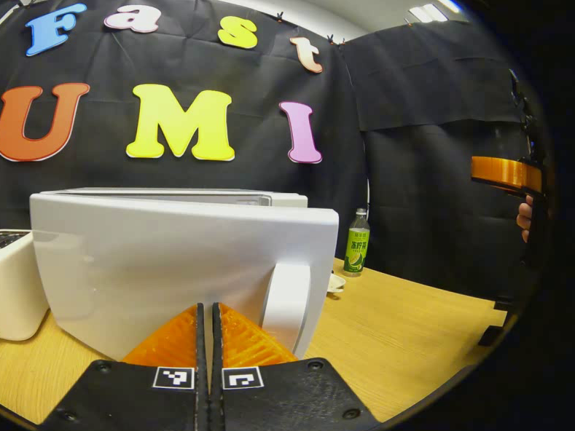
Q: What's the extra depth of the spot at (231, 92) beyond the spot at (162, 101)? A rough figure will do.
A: 14 centimetres.
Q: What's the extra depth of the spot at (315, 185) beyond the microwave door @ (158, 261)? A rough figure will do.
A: 77 centimetres.
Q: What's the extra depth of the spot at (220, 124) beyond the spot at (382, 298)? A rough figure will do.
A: 20 centimetres.
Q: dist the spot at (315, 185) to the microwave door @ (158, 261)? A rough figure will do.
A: 81 centimetres.
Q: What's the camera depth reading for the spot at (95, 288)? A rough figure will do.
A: 15 centimetres.
